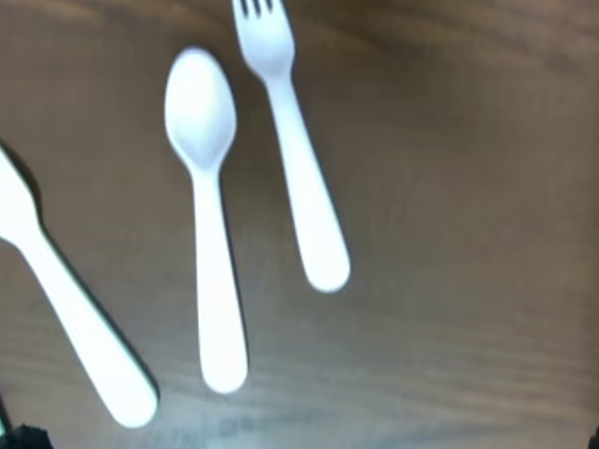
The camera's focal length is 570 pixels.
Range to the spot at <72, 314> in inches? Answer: 10.7 inches
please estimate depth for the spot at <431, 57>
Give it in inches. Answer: 11.3 inches
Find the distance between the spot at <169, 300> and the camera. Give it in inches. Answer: 10.9 inches
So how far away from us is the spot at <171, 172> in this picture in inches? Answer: 11.0 inches
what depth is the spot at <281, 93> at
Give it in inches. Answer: 11.0 inches
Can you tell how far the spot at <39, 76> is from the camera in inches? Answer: 11.0 inches
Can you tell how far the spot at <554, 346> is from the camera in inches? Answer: 11.2 inches
